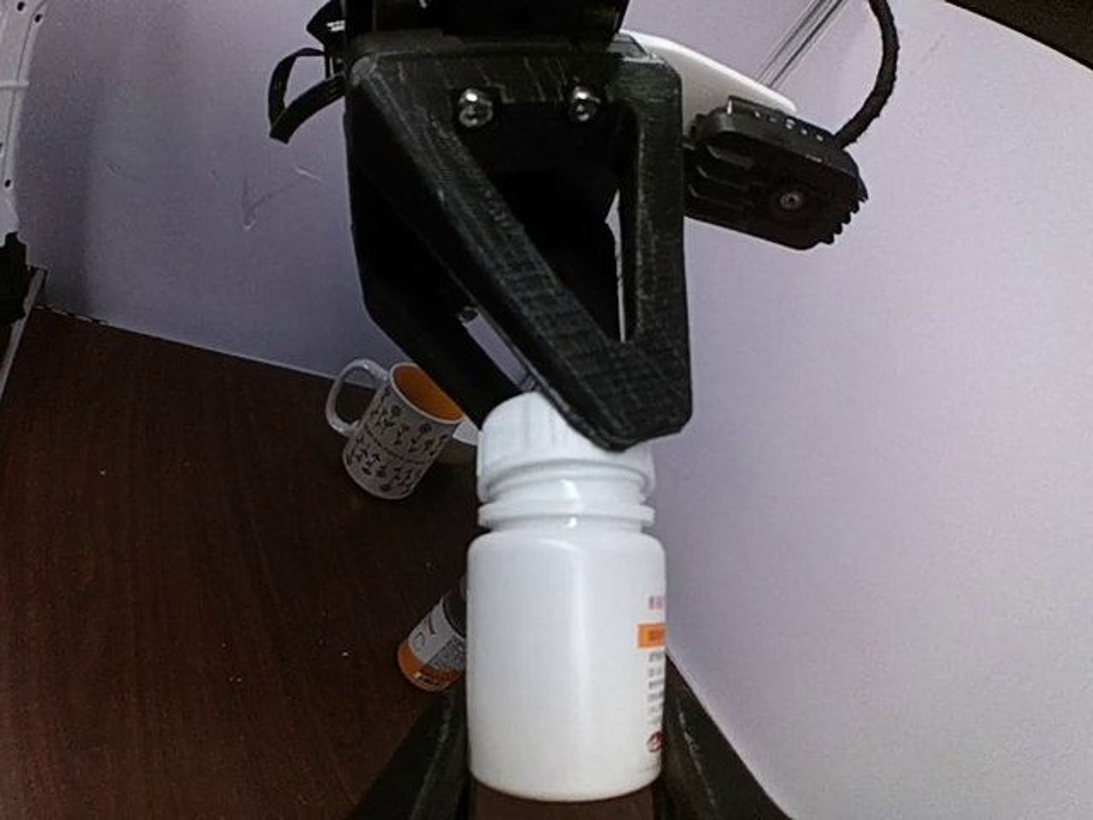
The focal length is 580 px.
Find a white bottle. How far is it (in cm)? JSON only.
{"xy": [567, 571], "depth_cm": 8.0}
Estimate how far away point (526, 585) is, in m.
0.080
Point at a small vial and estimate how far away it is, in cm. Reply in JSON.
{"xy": [434, 650], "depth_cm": 40.3}
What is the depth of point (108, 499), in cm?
35.4
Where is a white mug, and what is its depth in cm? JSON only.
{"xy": [407, 422], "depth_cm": 52.9}
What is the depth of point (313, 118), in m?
0.514
